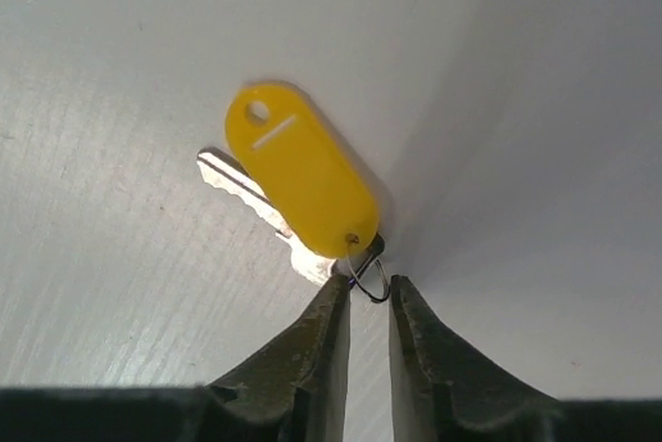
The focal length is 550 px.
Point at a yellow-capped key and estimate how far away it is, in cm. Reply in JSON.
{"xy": [284, 148], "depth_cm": 13.7}
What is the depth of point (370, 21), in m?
0.125
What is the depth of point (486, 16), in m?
0.123
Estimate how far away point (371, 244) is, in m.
0.147
